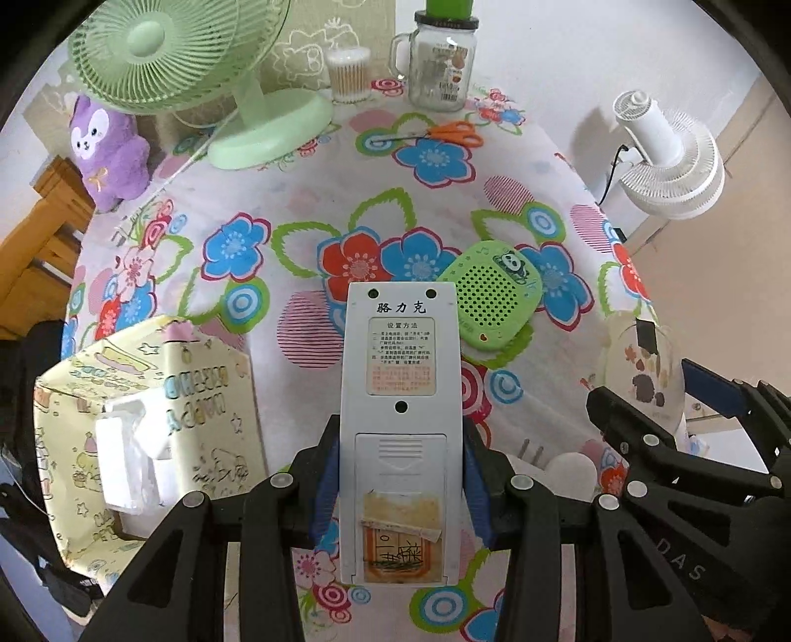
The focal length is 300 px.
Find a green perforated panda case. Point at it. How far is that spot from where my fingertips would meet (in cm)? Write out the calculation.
Where the fingertips would meet: pixel (397, 423), depth ~ 13.1 cm
Green perforated panda case: pixel (498, 286), depth ~ 22.6 cm
Forward = object depth - fingertip depth = 22.6 - 13.1 = 9.5 cm
Right of the fingertips ~ 7.9 cm
Down from the fingertips ~ -8.0 cm
Total distance = sqrt(forward**2 + right**2 + down**2) = sqrt(9.5**2 + 7.9**2 + (-8.0)**2) = 14.7 cm
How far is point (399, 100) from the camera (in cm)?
31.3
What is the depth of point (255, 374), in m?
0.213
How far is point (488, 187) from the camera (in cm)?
26.4
